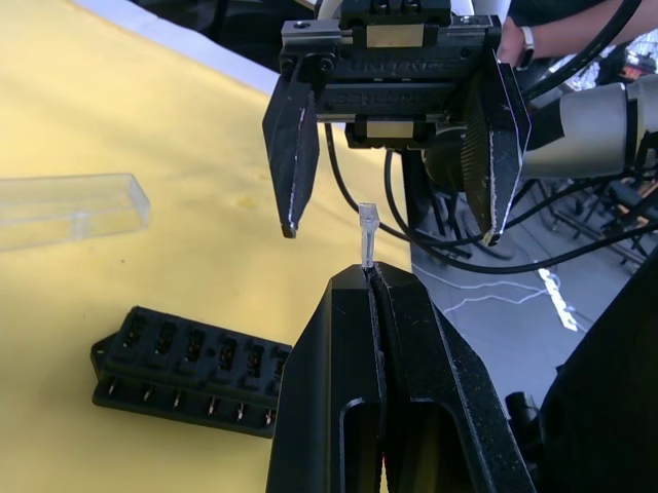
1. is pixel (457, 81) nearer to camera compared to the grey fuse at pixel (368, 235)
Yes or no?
No
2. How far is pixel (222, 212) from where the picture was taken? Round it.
13 inches
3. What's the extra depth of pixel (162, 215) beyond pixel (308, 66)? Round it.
6 inches
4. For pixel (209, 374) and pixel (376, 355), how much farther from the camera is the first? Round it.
5 inches
